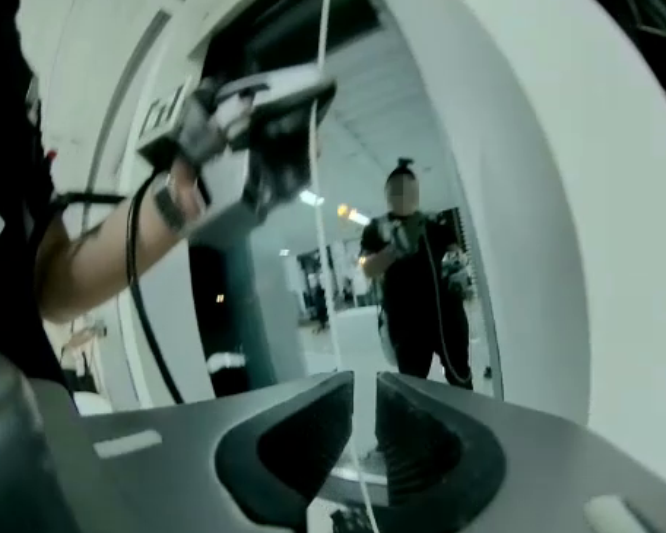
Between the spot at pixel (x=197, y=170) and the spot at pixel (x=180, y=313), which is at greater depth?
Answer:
the spot at pixel (x=180, y=313)
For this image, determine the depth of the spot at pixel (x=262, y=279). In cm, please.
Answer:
89.0 cm
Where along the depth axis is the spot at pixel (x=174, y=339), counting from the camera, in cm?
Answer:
55.2 cm
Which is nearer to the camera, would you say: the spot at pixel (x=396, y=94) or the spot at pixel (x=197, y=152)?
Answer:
the spot at pixel (x=197, y=152)
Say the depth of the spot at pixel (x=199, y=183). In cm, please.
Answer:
19.0 cm
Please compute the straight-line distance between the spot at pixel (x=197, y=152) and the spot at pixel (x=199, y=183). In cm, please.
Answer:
2.8 cm
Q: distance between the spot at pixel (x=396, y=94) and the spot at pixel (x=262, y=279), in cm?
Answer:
222.9 cm
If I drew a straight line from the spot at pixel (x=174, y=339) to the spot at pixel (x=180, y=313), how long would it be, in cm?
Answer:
7.5 cm
